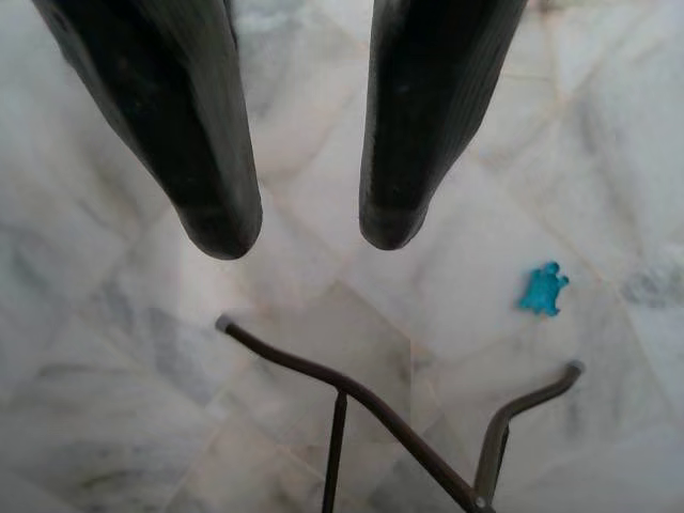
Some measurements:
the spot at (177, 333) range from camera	0.729 meters
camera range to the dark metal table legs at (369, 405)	0.555 meters
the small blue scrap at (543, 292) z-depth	0.726 meters
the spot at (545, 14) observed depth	0.637 meters
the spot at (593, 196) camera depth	0.704 meters
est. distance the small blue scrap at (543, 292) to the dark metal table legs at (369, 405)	0.373 meters
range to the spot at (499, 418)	0.599 meters
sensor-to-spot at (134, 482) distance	0.842 meters
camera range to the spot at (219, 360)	0.745 meters
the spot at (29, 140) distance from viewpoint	0.635 meters
